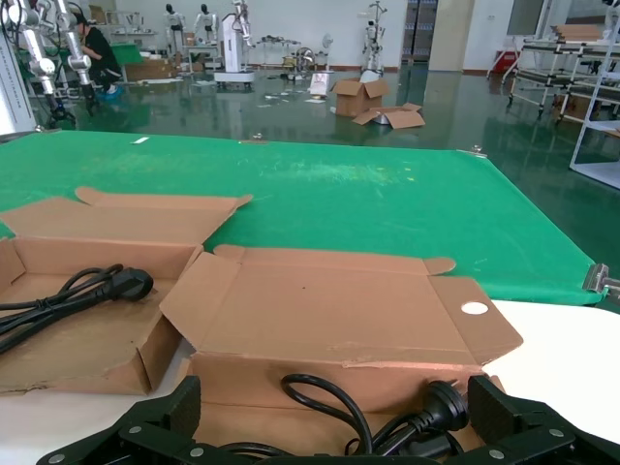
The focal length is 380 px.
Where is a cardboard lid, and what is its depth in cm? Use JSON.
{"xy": [104, 217], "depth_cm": 56.1}
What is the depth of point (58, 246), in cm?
46.5
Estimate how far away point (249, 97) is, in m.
4.822
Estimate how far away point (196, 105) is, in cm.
450.9
